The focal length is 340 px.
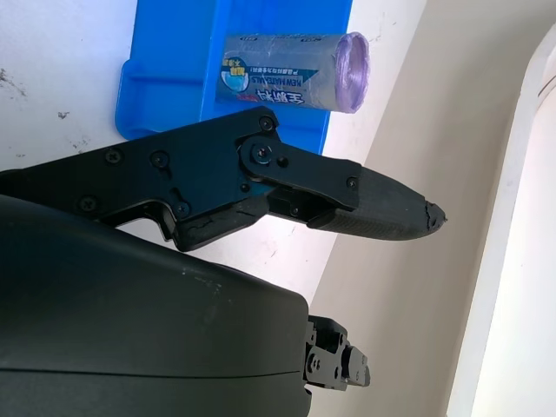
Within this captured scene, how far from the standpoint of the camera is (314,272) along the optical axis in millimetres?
535

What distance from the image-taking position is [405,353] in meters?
0.705

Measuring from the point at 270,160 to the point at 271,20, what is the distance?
27.5 cm

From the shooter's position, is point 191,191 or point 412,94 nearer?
point 191,191

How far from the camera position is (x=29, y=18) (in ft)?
0.520

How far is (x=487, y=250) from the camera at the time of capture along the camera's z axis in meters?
0.558

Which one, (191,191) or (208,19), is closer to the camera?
(191,191)

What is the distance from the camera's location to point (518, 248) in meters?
0.679

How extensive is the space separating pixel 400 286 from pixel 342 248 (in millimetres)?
148

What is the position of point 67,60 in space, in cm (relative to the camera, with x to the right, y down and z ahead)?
(-11.4, -7.8, 17.6)

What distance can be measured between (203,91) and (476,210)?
767 millimetres

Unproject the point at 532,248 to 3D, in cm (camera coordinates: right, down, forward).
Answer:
(51.6, 8.0, 70.4)

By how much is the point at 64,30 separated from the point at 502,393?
2.616 ft

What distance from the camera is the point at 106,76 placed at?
195 millimetres

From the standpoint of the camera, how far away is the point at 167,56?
0.619ft

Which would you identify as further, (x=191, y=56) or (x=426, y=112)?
(x=426, y=112)

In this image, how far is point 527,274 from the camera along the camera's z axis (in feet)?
2.256
